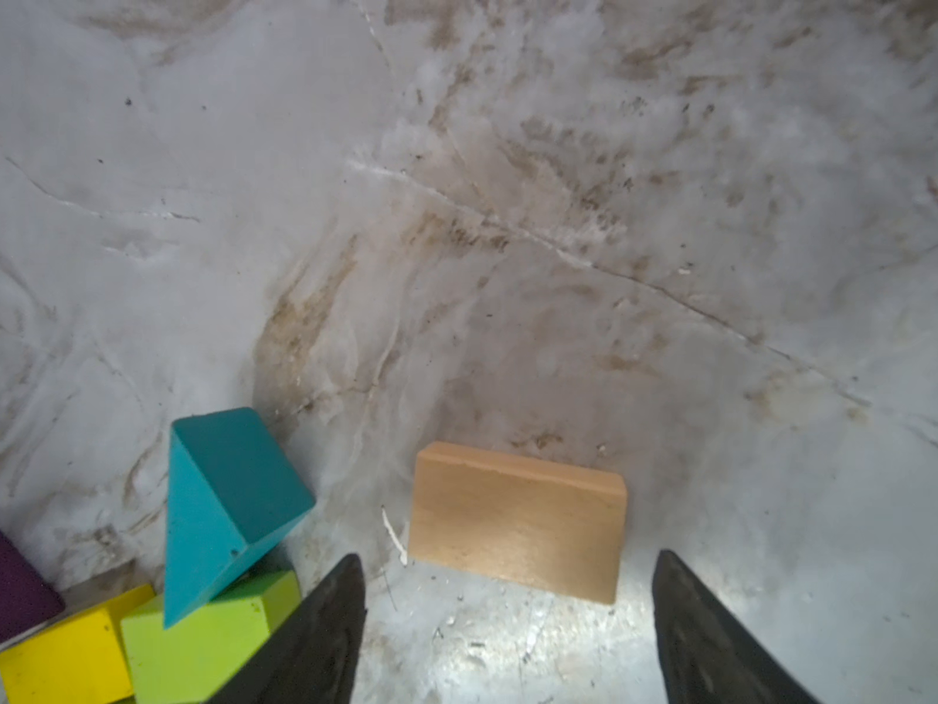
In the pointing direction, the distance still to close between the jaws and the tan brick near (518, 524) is 0.6 in.
